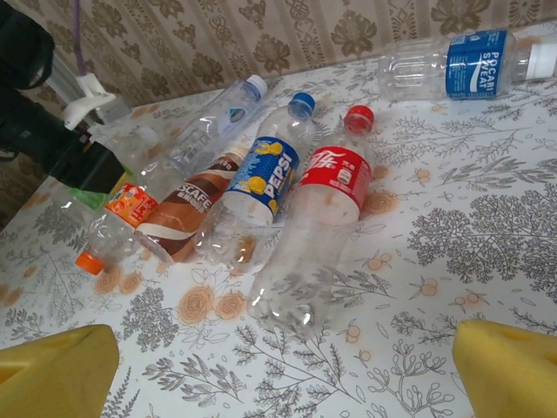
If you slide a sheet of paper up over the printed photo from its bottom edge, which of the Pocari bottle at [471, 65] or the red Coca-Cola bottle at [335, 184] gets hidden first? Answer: the red Coca-Cola bottle
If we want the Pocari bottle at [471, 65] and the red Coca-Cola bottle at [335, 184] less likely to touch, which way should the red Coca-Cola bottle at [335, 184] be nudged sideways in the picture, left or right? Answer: left
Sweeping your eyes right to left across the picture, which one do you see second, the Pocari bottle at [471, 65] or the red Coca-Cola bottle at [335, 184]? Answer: the red Coca-Cola bottle
